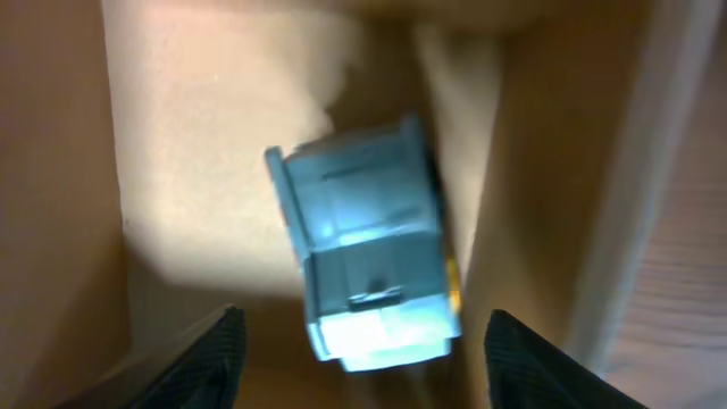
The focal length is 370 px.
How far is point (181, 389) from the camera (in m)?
0.06
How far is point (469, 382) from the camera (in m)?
0.17
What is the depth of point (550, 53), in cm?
13.2
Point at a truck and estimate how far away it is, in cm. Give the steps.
Location: (364, 245)
Endpoints: (300, 265), (444, 231)
Span in the image = sqrt((444 - 300)**2 + (265 - 231)**2) = 148 px
Real span ~ 4.8 cm
Distance = focal length * real span / span in the image = 370 * 4.8 / 148 = 12.0 cm
